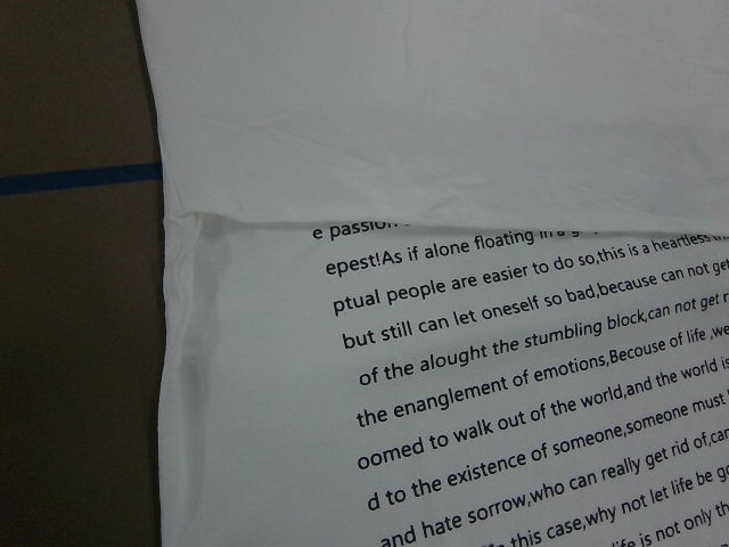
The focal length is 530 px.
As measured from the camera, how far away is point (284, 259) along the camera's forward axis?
0.308 m

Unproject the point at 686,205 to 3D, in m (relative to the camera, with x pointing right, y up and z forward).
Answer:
(0.233, 0.051, 0.383)

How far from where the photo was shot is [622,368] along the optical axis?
1.138 feet

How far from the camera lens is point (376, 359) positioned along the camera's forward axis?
1.012 ft

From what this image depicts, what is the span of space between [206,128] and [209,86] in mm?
27

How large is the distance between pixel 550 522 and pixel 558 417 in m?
0.061

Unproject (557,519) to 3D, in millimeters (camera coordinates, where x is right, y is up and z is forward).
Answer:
(115, -145, 317)

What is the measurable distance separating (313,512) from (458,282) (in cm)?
15.7

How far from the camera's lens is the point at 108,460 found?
26.8cm

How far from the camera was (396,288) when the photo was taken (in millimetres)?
321

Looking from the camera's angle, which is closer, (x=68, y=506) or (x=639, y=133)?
(x=68, y=506)

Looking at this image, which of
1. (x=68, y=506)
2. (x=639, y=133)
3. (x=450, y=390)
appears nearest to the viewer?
(x=68, y=506)

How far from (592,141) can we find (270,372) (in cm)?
27.2

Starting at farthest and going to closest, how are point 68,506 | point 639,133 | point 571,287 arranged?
point 639,133, point 571,287, point 68,506

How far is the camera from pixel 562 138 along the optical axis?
1.208 ft

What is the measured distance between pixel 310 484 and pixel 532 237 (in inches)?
8.12

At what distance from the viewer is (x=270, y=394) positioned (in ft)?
0.956

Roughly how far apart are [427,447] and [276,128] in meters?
0.210

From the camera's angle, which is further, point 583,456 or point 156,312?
point 583,456

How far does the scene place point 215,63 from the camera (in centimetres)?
32.1

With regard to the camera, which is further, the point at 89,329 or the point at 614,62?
the point at 614,62

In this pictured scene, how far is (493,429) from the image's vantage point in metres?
0.318

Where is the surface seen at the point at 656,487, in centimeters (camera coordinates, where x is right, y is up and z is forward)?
(18.6, -13.4, 33.6)
